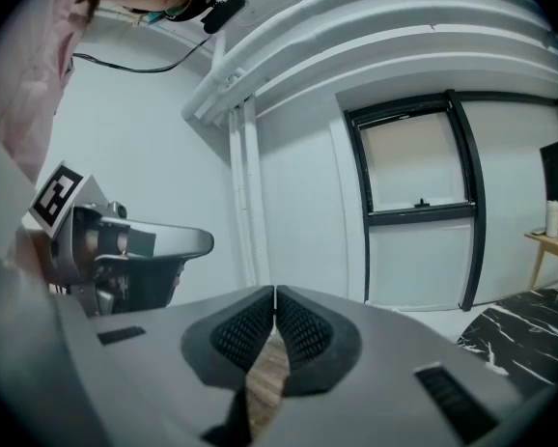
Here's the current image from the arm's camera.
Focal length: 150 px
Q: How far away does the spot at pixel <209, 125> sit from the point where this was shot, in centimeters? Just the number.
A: 116.2
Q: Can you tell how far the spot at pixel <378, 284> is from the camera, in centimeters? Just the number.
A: 102.0
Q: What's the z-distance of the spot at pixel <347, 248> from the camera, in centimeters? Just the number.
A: 87.1
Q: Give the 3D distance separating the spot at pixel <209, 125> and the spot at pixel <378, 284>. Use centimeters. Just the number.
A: 207.3
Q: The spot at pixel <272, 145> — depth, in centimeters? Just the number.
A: 107.4
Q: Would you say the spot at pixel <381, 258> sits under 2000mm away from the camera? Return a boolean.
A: true
